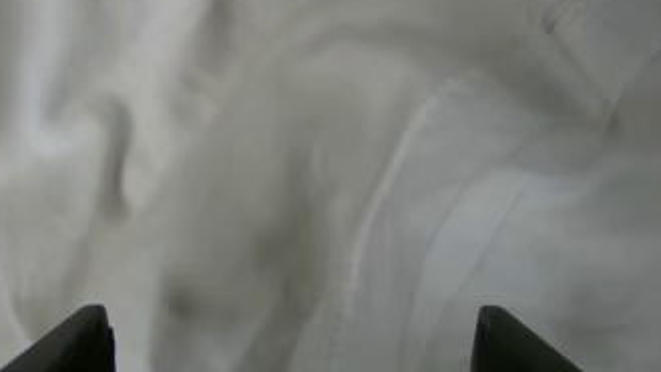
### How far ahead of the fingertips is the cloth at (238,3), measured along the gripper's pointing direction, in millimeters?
63 millimeters ahead.

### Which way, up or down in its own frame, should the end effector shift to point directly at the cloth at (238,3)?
It's up in the gripper's frame.

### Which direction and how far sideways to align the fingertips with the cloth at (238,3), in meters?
From here, 0.012 meters to the left.

